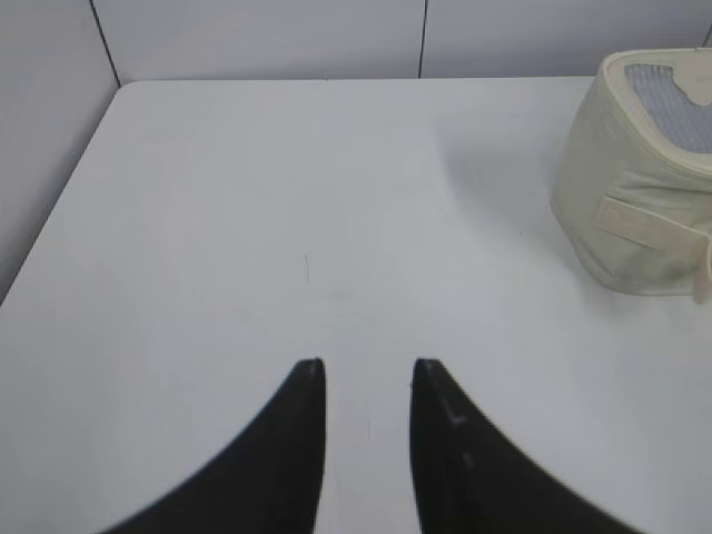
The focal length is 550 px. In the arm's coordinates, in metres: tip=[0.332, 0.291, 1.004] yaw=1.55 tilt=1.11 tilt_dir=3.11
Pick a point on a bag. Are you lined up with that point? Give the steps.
Bag: at (623, 195)
Spot straight below the gripper: below the image
Error right in the image: about 0.207 m
Error up in the image: about 0.264 m
Image right, in the arm's axes = (cos(yaw), sin(yaw)) = (cos(1.55), sin(1.55)) = (0.021, 1.000)
Image up, in the arm's axes = (-sin(yaw), cos(yaw)) = (-1.000, 0.021)
Move = error right * image right + error up * image up = 0.207 * (0.021, 1.000) + 0.264 * (-1.000, 0.021) = (-0.260, 0.213) m
New position = tip + move = (0.332, 0.291) + (-0.260, 0.213) = (0.072, 0.504) m
Distance to move = sqrt((-0.260)^2 + 0.213^2) = 0.336 m
Lined up (within 0.02 m)? 0.336 >= 0.02, so no
